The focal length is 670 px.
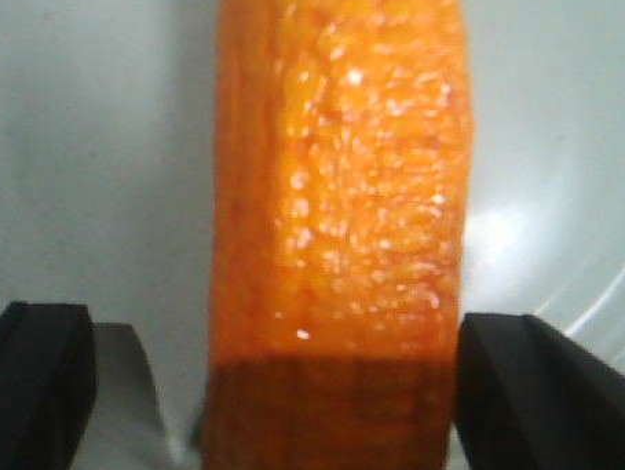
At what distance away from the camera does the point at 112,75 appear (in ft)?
0.416

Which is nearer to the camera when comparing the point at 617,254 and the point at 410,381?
the point at 410,381

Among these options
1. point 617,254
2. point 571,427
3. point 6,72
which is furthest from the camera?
point 617,254

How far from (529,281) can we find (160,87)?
0.085m

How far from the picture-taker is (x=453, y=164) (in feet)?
0.320

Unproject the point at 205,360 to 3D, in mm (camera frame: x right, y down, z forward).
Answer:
(-22, 26, 140)

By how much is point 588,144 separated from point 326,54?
7.2 cm

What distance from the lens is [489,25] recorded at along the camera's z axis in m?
0.134

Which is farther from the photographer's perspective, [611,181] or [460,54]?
[611,181]

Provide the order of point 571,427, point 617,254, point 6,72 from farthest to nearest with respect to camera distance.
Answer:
point 617,254 > point 6,72 > point 571,427

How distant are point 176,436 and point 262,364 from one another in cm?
5.0

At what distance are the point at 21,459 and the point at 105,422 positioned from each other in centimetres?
6.0

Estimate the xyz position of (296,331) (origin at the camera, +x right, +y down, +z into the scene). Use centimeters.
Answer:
(-0.2, 1.4, 9.7)

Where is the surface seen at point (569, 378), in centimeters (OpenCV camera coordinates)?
(3.4, 1.9, 9.2)

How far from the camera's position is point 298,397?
3.88 inches

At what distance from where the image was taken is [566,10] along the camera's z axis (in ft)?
0.441

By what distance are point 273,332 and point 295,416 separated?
13mm

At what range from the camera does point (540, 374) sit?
0.096m

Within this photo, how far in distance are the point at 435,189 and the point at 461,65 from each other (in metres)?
0.018

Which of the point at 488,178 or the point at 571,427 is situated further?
the point at 488,178

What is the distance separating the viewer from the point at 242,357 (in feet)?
0.331

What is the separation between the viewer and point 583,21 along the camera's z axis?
135mm

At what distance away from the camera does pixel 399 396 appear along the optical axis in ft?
0.329
